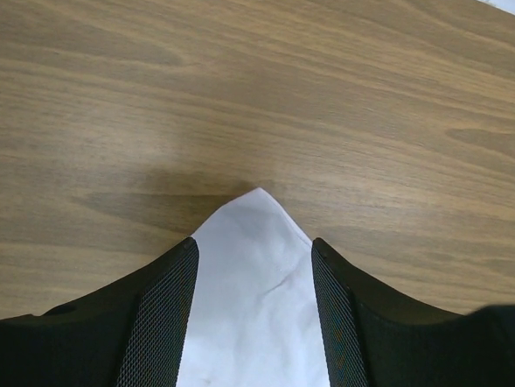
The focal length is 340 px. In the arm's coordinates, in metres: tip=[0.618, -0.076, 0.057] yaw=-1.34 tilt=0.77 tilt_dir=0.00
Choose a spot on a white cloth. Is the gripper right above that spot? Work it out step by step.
White cloth: at (254, 354)
Where the gripper would land: (243, 232)
Gap right in the image ≈ 0.006 m
Gap up in the image ≈ -0.070 m
Image right, in the arm's axes = (cos(yaw), sin(yaw)) = (cos(-1.34), sin(-1.34)) = (0.229, -0.973)
Image up, in the arm's axes = (-sin(yaw), cos(yaw)) = (0.973, 0.229)
Move = gap right × image right + gap up × image up = 0.006 × (0.229, -0.973) + (-0.070) × (0.973, 0.229) = (-0.067, -0.022) m
Goal = tip + move = (0.618, -0.076) + (-0.067, -0.022) = (0.551, -0.098) m
Length of the move = √((-0.067)² + (-0.022)²) = 0.071 m
Lined up (within 0.02 m)? 0.071 ≥ 0.02, so no
